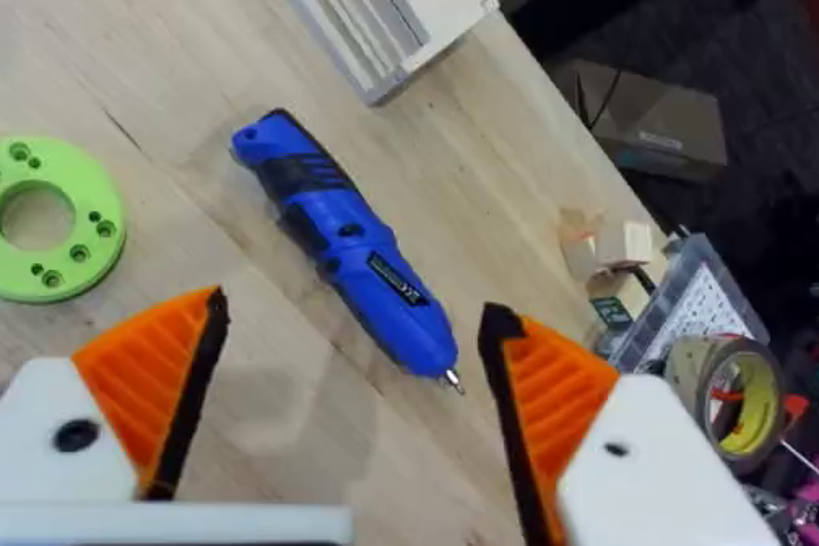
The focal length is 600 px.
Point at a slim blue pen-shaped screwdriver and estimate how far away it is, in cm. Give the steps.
Position in the image: (343, 254)
Edge pixels: (323, 278), (388, 226)
Span in the image = sqrt((388 - 323)**2 + (278 - 226)**2) = 83 px
Actual span ~ 5.3 cm
Depth = focal length * actual span / span in the image = 600 * 5.3 / 83 = 38.3 cm
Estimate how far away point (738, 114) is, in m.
2.17
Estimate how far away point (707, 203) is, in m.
2.02
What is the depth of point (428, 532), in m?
0.41
